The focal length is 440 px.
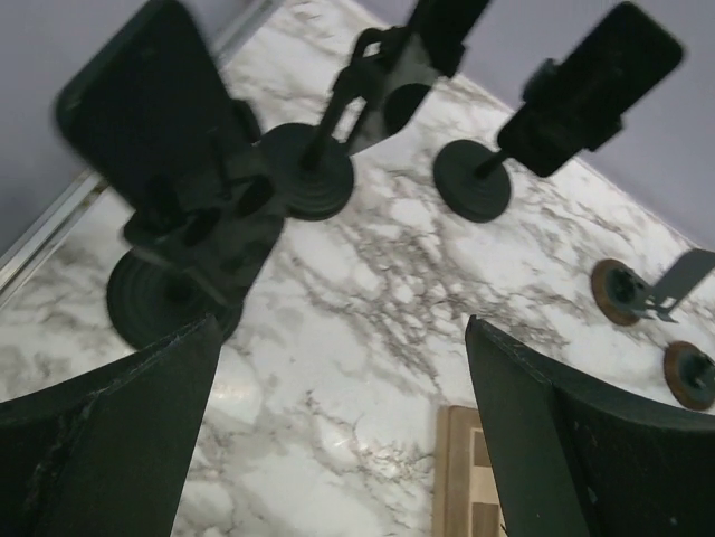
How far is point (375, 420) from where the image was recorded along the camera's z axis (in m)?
0.41

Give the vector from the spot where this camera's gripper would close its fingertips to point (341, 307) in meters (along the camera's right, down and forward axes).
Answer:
(-0.013, 0.014, 0.289)

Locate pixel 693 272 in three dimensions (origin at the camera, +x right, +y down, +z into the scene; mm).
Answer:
(388, -2, 504)

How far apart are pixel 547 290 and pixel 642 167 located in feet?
0.89

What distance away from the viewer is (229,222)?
218 millimetres

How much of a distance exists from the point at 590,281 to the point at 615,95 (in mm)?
290

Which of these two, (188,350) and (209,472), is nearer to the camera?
(188,350)

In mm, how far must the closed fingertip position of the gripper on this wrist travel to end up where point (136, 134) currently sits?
102

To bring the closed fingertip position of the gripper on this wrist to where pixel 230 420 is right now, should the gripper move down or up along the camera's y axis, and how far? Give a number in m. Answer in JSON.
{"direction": "down", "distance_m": 0.105}

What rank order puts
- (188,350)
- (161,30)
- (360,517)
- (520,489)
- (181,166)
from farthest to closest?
(360,517) → (181,166) → (161,30) → (188,350) → (520,489)

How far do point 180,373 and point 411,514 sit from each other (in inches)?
13.90

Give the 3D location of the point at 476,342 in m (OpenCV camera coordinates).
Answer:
(0.036, 0.021, 0.135)

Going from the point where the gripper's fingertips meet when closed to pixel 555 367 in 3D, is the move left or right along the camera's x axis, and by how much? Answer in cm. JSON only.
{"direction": "right", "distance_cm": 5.0}

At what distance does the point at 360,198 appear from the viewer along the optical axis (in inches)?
19.22

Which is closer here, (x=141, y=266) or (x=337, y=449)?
(x=141, y=266)

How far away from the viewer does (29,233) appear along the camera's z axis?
0.37m

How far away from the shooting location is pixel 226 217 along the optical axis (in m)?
0.21

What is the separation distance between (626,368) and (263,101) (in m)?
0.55

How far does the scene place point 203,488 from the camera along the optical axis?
0.35 meters

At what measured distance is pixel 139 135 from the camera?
0.16m

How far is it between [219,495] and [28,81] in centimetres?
33.4

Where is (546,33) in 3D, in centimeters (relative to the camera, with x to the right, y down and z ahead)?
(23.4, -30.2, 54.3)

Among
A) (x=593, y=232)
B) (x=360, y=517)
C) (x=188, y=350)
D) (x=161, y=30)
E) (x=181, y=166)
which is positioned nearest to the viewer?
(x=188, y=350)

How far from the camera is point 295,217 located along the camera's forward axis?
17.66 inches

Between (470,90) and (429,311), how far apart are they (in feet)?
1.13

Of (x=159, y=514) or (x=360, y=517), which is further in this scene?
(x=360, y=517)

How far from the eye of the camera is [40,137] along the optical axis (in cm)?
33.8
